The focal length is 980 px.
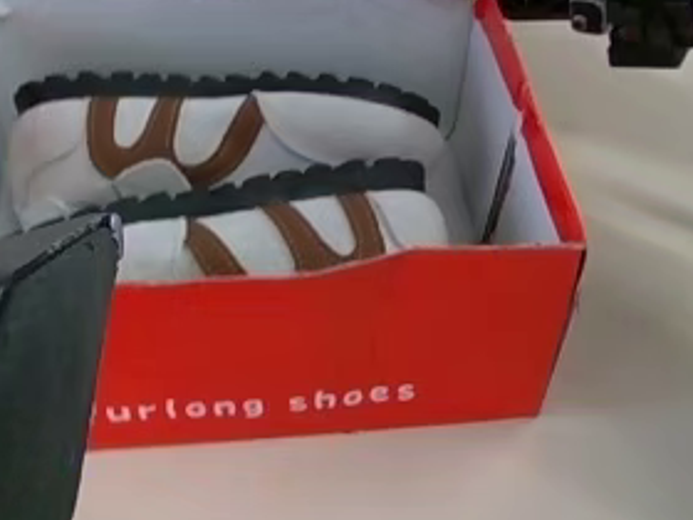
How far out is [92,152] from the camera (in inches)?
12.88

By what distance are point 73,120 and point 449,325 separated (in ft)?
0.49

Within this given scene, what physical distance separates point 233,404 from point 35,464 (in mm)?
209

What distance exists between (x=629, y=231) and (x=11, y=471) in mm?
319

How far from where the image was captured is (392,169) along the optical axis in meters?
0.33

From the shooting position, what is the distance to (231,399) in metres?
0.28

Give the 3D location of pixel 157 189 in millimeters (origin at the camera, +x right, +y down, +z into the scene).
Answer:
(-62, -24, 324)

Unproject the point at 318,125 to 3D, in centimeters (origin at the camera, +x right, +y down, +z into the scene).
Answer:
(-1.0, -4.7, 33.8)

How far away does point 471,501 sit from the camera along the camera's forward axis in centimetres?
28.3

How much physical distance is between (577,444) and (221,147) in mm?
149

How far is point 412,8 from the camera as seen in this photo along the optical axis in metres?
0.35

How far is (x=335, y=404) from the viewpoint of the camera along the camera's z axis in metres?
0.29

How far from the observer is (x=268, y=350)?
0.893 feet

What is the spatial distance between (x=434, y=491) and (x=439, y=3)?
17.5 centimetres

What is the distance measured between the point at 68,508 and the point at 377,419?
0.22 meters

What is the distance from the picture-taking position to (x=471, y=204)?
353 mm

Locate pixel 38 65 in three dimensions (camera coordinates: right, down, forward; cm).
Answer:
(-11.1, -7.1, 35.5)

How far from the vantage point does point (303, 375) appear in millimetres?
282
